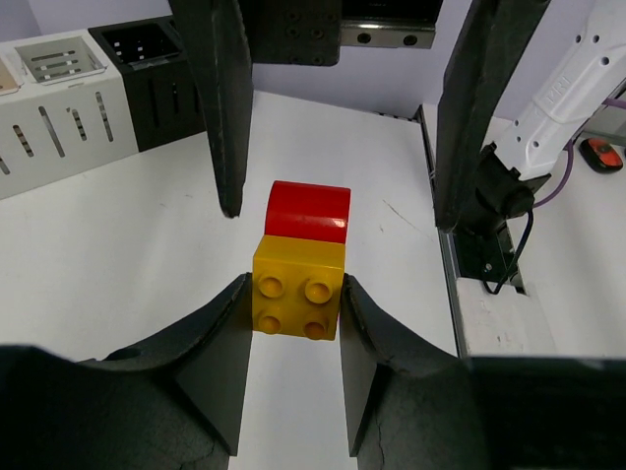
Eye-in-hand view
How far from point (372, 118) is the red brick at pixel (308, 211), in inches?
24 in
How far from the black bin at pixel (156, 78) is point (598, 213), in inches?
30 in
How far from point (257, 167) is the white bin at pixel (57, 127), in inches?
10 in
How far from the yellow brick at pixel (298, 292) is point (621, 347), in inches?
24 in
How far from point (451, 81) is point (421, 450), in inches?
5 in
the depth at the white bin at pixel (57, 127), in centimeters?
45 cm
